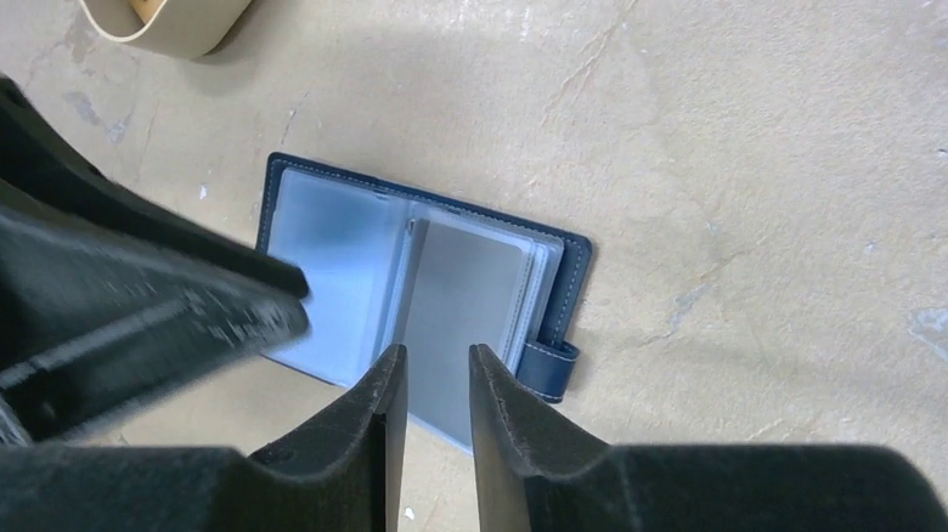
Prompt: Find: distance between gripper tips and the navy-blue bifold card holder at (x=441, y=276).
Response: ~74 millimeters

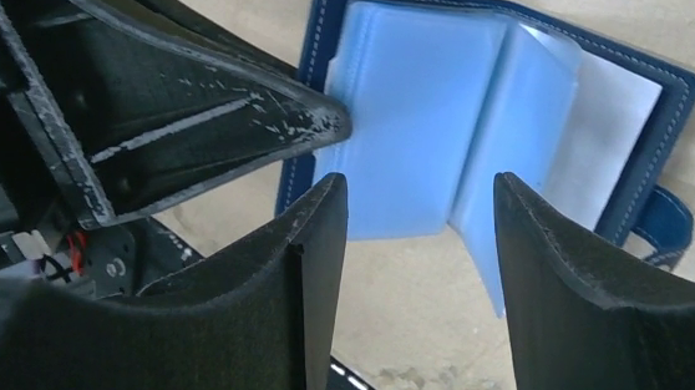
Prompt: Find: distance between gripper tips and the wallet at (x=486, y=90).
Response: ~65 millimeters

